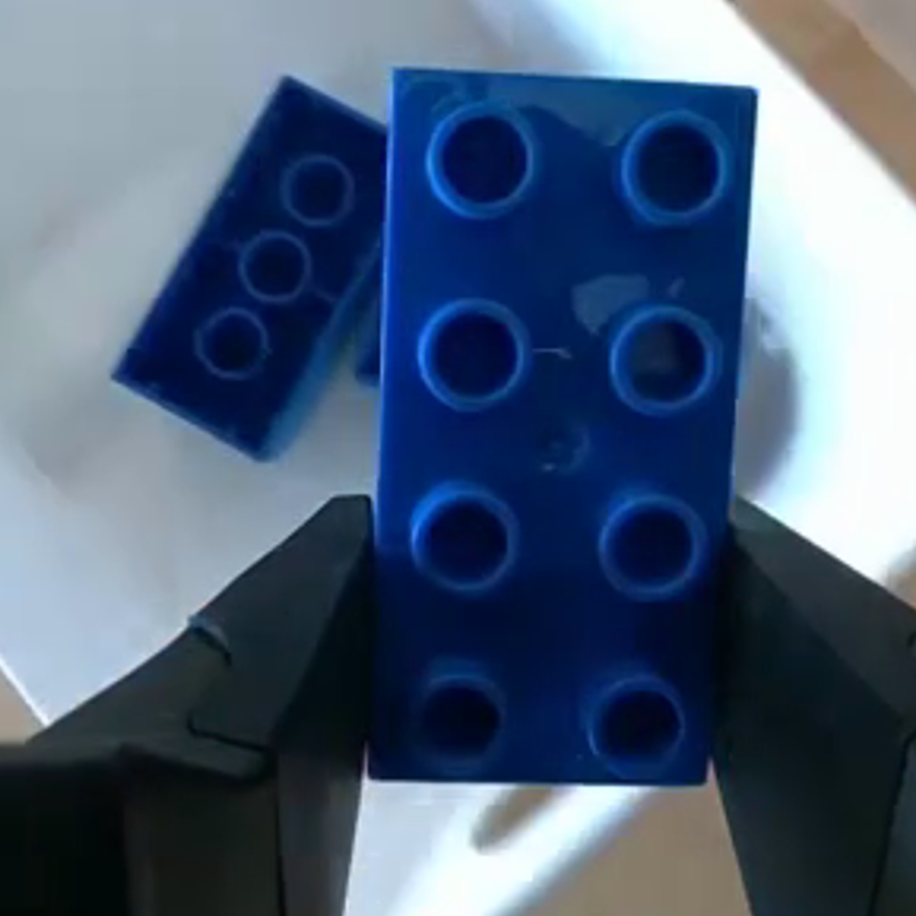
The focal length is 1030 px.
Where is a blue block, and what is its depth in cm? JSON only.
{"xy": [264, 296], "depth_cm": 18.6}
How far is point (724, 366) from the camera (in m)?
0.09
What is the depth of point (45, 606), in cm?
17.4
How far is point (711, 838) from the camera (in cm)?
19.9
